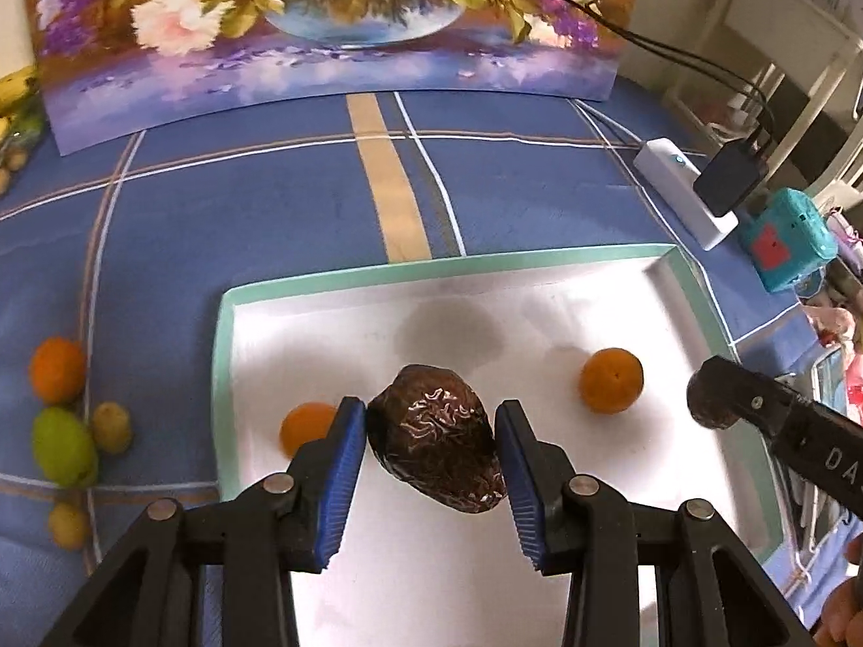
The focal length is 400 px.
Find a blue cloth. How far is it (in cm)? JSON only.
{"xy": [262, 208], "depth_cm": 23.6}
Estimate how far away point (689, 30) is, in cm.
37.6
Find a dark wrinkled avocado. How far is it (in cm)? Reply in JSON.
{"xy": [435, 456], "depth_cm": 10.7}
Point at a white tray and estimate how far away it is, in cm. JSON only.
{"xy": [506, 322], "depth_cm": 22.5}
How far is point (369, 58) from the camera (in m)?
0.298
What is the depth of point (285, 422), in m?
0.153
